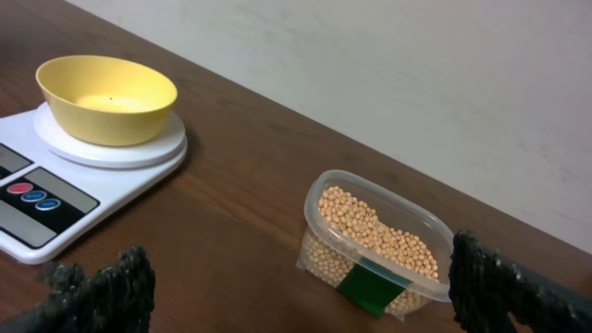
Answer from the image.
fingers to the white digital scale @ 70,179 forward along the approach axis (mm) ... 159
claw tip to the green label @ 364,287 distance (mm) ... 199
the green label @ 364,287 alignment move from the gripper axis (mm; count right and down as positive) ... (63, 139)
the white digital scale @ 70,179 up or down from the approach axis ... down
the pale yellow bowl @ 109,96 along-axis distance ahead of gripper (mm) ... 266
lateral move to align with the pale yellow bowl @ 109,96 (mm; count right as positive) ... -210
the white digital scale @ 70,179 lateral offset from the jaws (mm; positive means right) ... -196
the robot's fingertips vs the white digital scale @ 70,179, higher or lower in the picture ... lower
